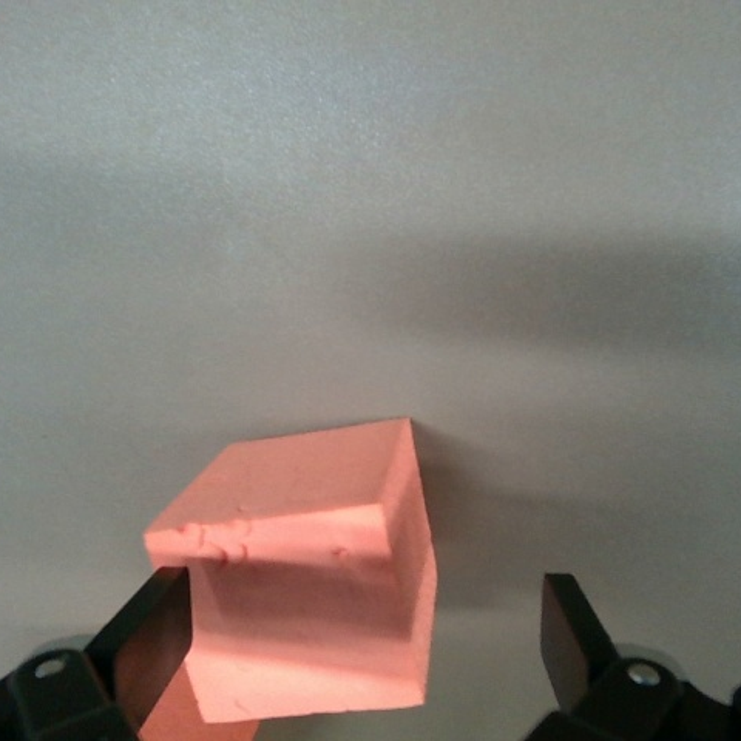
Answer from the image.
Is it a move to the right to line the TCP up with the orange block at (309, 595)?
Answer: No.
